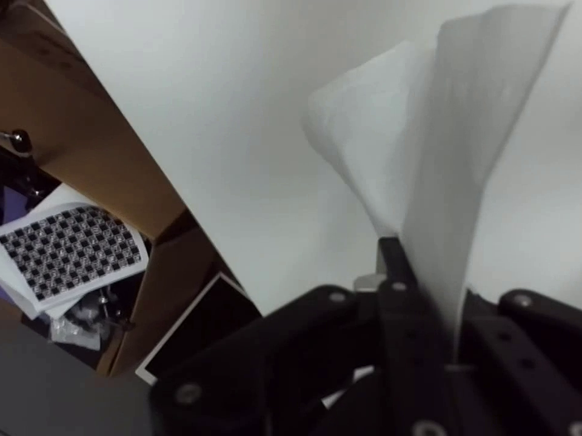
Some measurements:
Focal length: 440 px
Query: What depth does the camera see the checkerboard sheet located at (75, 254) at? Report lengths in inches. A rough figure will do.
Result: 40in
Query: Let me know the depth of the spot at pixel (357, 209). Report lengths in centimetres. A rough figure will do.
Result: 47cm
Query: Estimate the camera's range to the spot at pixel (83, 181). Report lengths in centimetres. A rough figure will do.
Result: 98cm
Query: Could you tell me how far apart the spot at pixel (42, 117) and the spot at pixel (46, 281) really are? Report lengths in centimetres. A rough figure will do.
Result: 38cm
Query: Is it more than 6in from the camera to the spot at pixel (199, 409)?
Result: no
